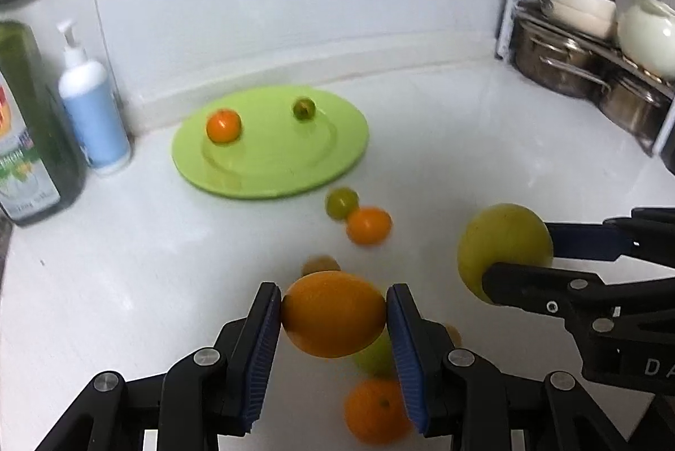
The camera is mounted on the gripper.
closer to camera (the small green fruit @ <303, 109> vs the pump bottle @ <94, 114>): the pump bottle
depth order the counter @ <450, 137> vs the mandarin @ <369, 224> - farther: the counter
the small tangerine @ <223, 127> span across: 4 cm
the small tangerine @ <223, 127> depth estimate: 36 cm
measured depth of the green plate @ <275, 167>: 35 cm
